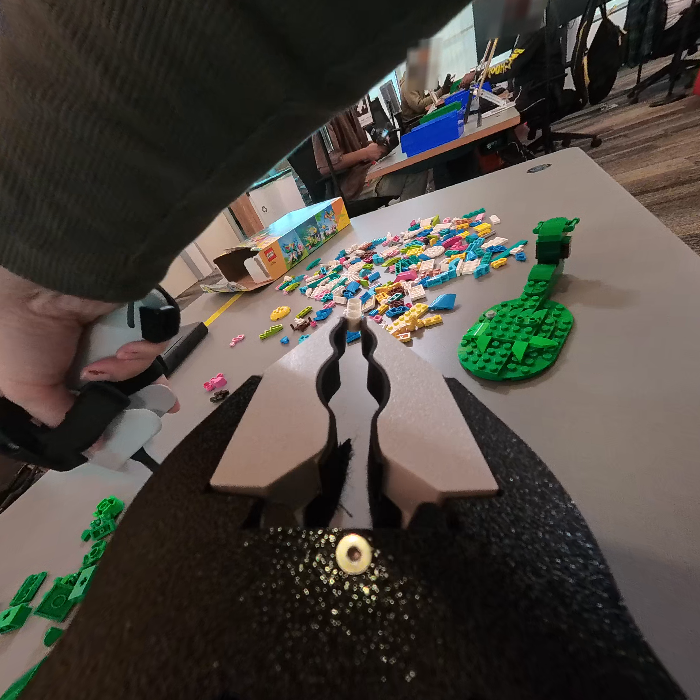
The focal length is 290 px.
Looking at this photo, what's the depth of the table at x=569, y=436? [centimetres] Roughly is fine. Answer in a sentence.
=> The estimated depth of the table at x=569, y=436 from the camera is 15 centimetres.
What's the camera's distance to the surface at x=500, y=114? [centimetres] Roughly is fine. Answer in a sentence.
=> The surface at x=500, y=114 lies at roughly 153 centimetres from the camera.
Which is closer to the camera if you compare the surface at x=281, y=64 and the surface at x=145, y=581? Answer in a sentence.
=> Between the surface at x=145, y=581 and the surface at x=281, y=64, the nearer to the camera turns out to be the surface at x=145, y=581.
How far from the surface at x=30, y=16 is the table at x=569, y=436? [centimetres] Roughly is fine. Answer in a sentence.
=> The 3D distance between the table at x=569, y=436 and the surface at x=30, y=16 comes to 24 centimetres.
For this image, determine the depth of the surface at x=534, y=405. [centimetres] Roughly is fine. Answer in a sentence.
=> In this image, the depth of the surface at x=534, y=405 is roughly 17 centimetres.
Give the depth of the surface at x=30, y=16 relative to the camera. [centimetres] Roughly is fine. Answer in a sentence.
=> From the viewpoint of this photo, the surface at x=30, y=16 is 7 centimetres away.
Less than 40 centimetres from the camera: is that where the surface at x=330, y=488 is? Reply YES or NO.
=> YES
